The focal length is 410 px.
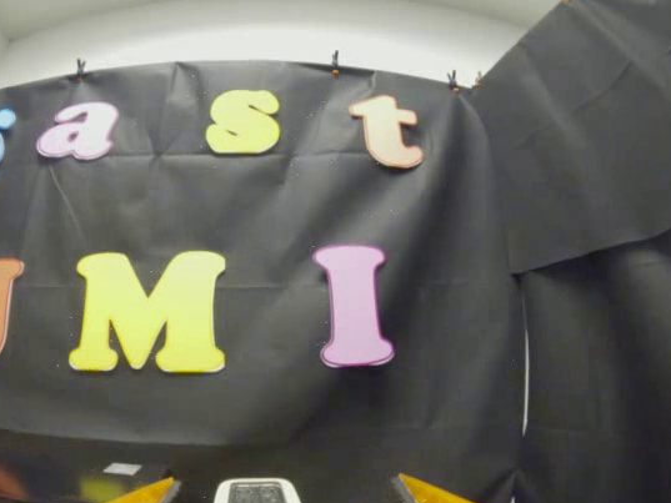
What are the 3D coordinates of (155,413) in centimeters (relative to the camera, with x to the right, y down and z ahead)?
(-38.7, 39.1, 73.5)

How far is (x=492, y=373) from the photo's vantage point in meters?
0.899

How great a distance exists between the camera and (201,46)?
1.120m

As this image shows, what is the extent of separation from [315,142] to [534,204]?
583mm

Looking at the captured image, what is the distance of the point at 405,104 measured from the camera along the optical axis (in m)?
1.138

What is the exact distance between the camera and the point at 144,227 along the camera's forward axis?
2.890 ft

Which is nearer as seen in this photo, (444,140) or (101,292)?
(101,292)

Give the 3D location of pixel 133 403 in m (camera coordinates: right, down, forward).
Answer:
(-0.439, 0.366, 0.731)

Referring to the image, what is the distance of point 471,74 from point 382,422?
1.306 metres

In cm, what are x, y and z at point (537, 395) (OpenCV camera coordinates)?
(51.5, 36.5, 84.0)

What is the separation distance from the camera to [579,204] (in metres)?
0.755

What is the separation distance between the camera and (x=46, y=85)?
3.078ft

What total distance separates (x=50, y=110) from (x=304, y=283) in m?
0.967

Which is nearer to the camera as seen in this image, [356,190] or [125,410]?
[125,410]

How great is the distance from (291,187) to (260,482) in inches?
29.70

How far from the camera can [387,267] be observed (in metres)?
0.941

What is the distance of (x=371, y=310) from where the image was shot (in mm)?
906

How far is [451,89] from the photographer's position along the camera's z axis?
3.915ft

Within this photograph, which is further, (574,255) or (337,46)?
(337,46)

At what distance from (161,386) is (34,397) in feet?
1.057

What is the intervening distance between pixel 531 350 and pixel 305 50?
3.938 feet
